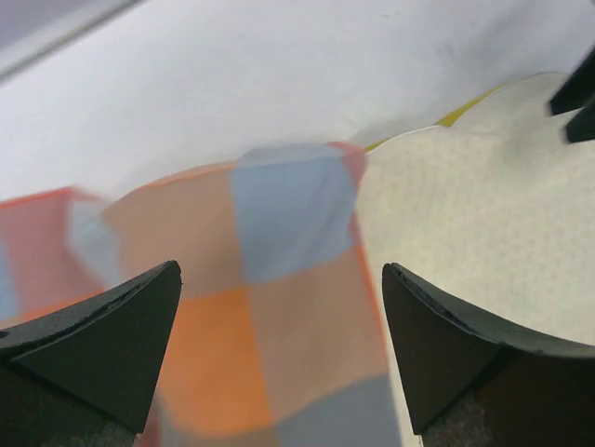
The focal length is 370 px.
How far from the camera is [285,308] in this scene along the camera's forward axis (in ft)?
0.937

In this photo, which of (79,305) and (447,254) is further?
(447,254)

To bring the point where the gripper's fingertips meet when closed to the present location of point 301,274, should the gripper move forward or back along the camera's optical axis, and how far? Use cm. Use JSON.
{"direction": "forward", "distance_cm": 14.2}

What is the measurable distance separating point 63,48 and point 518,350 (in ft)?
1.472

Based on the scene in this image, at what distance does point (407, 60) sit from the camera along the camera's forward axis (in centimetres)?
43.4

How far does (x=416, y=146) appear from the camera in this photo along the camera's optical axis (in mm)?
353

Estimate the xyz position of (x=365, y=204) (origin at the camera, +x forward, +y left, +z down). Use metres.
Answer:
(0.329, -0.063, -0.021)

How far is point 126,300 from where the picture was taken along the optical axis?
10.2 centimetres

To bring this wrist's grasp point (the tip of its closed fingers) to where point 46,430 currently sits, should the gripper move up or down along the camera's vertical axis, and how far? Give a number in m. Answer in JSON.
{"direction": "down", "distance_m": 0.023}

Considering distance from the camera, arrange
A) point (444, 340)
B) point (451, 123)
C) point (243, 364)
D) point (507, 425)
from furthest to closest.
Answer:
point (451, 123), point (243, 364), point (444, 340), point (507, 425)

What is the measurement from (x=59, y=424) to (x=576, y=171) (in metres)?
0.474

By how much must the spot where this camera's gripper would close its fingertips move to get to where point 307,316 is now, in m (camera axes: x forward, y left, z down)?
(0.139, -0.014, 0.052)

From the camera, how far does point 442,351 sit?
89 mm

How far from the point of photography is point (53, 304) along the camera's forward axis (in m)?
0.324

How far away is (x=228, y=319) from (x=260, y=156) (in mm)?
184

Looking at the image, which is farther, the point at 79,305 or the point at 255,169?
the point at 255,169

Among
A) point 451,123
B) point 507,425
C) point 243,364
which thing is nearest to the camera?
point 507,425

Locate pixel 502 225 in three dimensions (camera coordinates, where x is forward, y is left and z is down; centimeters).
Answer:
(36.6, -20.9, -0.2)

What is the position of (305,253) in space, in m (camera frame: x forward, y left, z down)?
(0.295, -0.008, 0.021)

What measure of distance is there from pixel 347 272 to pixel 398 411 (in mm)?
123

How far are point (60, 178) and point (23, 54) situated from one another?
0.127m

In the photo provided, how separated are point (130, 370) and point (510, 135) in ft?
1.336

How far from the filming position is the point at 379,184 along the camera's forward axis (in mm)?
336

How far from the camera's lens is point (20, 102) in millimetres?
349

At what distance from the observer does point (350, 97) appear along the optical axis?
41.6cm

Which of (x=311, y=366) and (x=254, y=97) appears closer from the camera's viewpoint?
(x=311, y=366)

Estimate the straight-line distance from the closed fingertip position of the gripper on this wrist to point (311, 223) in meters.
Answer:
0.153
